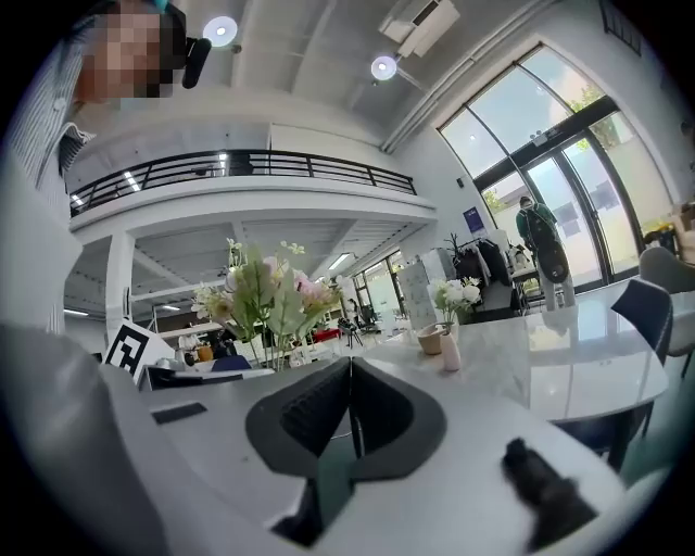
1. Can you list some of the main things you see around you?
Flowers, tables, chairs, a balcony railing, glass doors, people
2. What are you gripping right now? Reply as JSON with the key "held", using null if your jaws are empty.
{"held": null}
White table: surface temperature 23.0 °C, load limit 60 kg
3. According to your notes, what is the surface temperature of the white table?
The white table's surface temperature is 23.0 °C.
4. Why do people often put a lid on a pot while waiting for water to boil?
A lid traps heat and steam, so the water boils sooner and less energy is wasted.
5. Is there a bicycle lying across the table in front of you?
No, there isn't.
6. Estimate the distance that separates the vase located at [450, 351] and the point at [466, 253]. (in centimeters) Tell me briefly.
Roughly 291 centimeters in a straight line.
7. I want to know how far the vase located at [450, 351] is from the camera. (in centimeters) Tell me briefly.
Roughly 45 centimeters from the viewpoint.
